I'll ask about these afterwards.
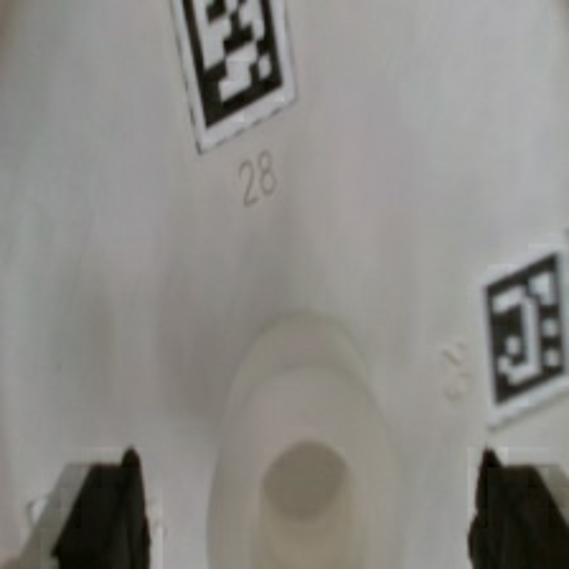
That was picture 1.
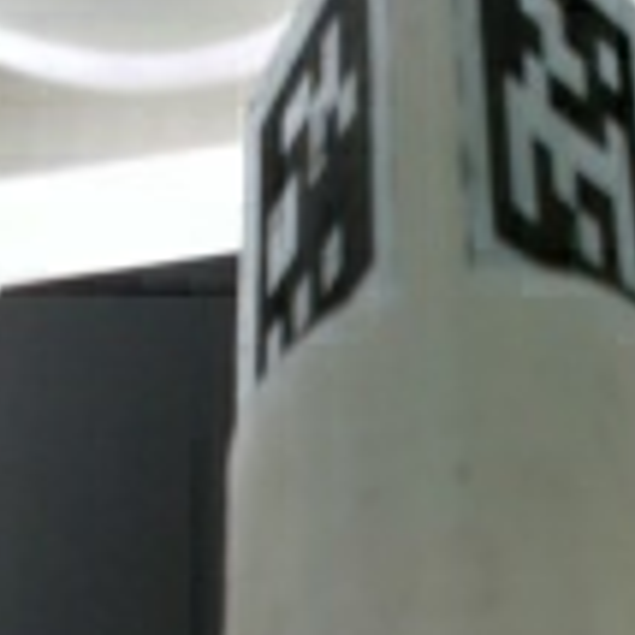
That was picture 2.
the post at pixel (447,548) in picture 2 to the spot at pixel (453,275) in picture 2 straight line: 1.3 cm
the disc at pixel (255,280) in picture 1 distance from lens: 10.1 cm
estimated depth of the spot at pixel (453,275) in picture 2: 7.8 cm
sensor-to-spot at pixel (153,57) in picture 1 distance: 9.4 cm
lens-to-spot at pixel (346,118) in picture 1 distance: 9.7 cm
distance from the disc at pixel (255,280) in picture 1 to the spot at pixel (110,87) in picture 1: 4.2 cm
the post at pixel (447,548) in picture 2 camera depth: 7.3 cm
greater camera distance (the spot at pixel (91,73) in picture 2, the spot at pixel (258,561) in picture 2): the spot at pixel (91,73) in picture 2
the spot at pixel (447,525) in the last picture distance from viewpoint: 7.3 cm
